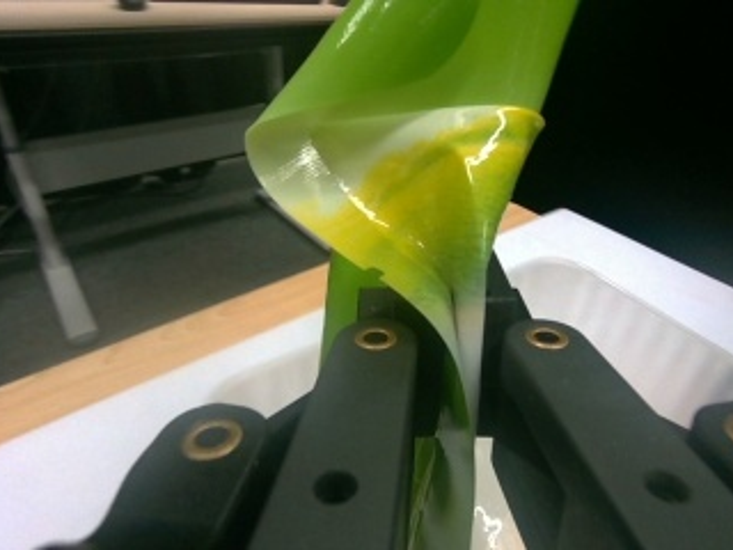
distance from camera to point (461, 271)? About 0.087 meters
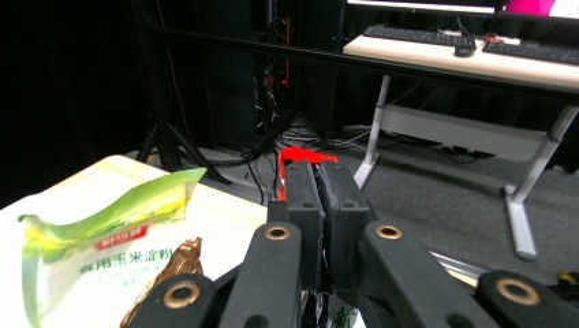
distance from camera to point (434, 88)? About 1.668 meters
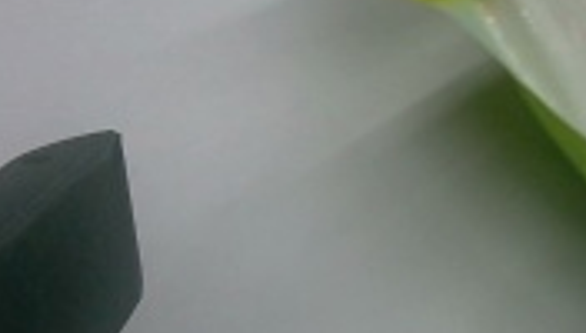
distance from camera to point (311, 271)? About 0.166 meters
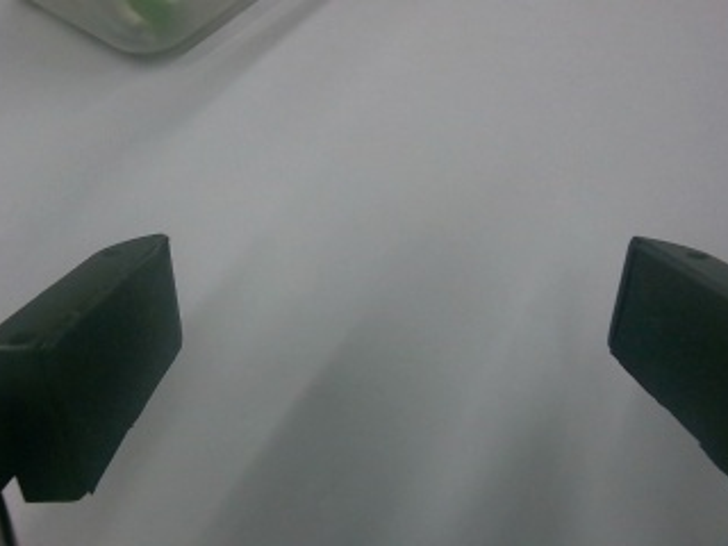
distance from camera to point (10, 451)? About 0.062 meters
